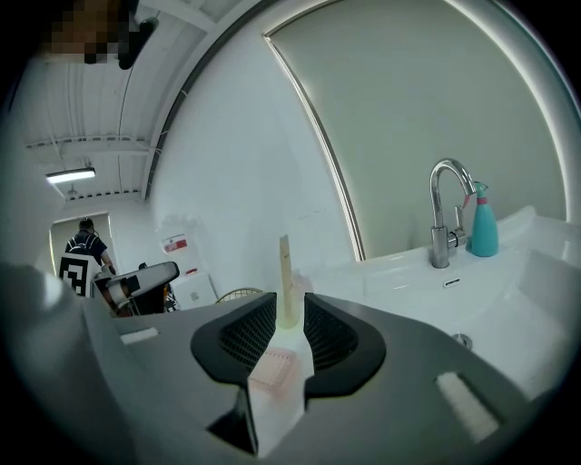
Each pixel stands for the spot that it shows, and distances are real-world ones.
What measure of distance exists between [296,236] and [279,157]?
12.38 inches

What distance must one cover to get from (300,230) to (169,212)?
1.643m

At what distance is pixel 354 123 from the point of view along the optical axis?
1.485ft

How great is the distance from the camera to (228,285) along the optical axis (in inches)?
32.20

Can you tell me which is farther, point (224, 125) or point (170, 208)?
point (170, 208)

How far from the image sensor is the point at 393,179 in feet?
1.412

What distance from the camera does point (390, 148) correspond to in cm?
41.1

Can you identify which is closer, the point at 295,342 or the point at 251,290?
the point at 295,342

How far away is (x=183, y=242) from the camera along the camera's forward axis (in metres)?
0.866

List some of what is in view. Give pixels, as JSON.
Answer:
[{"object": "dish", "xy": [270, 371]}]

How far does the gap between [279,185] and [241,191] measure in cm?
22.2

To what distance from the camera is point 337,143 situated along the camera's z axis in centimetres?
50.4

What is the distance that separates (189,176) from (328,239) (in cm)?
111.7

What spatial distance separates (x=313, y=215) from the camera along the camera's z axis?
0.470 meters

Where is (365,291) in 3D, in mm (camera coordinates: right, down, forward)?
(188, 160, 305)

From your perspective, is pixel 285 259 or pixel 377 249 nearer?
pixel 285 259

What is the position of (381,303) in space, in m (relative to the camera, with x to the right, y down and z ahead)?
(0.200, 0.166, 0.249)

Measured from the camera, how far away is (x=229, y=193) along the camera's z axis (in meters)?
0.670
